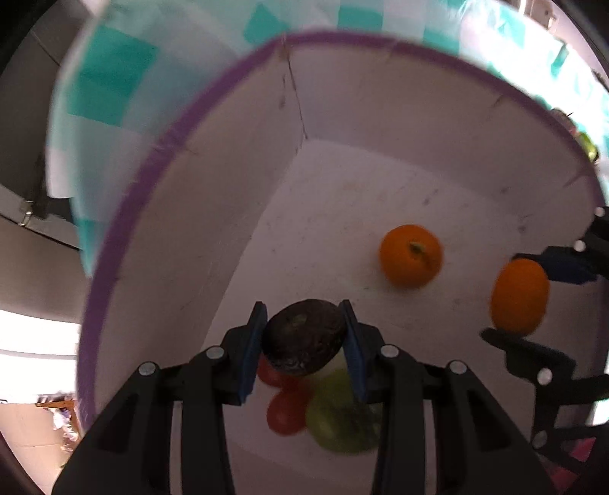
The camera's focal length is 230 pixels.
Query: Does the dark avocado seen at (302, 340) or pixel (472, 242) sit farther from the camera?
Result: pixel (472, 242)
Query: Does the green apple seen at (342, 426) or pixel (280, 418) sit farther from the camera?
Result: pixel (280, 418)
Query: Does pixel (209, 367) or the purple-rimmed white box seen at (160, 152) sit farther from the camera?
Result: the purple-rimmed white box seen at (160, 152)
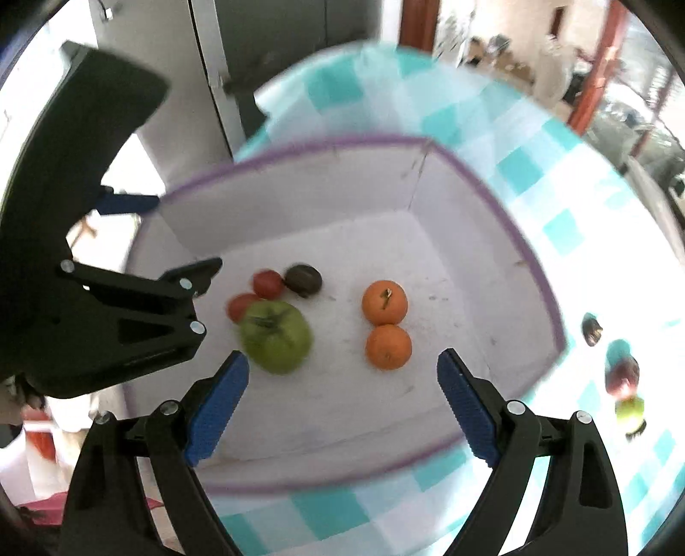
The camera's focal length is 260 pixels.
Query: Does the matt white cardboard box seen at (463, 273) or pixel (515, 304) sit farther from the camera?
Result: the matt white cardboard box seen at (463, 273)
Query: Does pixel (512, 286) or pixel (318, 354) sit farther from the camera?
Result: pixel (318, 354)
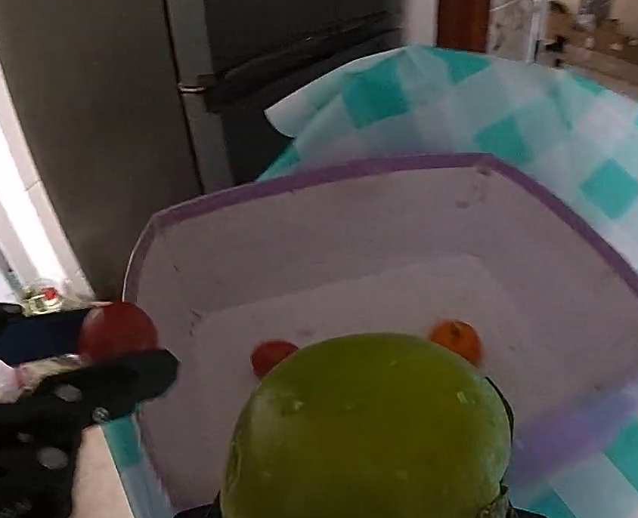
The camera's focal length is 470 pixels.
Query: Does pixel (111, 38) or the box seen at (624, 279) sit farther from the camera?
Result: pixel (111, 38)
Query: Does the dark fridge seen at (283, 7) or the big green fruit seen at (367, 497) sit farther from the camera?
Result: the dark fridge
